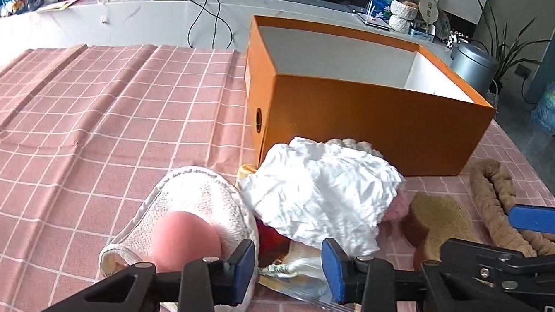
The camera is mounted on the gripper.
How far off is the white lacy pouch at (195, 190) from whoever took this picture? 247 millimeters
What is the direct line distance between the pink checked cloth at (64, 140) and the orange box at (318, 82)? 309 millimeters
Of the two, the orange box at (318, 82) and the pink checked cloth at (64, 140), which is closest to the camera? the orange box
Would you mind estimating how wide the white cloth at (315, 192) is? 104 millimeters
